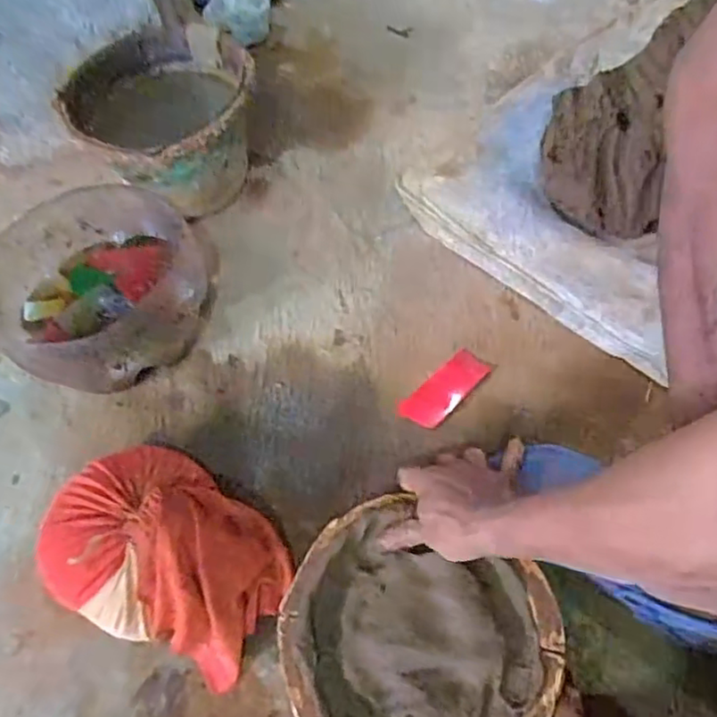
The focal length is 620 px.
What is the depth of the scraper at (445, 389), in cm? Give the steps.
Edge pixels: (476, 356), (411, 421)
True size ≈ 10.2 cm
Apparent size = √((476 - 411)² + (421 - 356)²) = 92 px
Depth = focal length · true size / apparent size = 620 · 10.2 / 92 = 68.7 cm
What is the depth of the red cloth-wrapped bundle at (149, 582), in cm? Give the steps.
Edge pixels: (60, 488), (276, 613)
True size ≈ 23.2 cm
Apparent size = √((276 - 60)² + (613 - 488)²) = 250 px
Depth = focal length · true size / apparent size = 620 · 23.2 / 250 = 57.5 cm
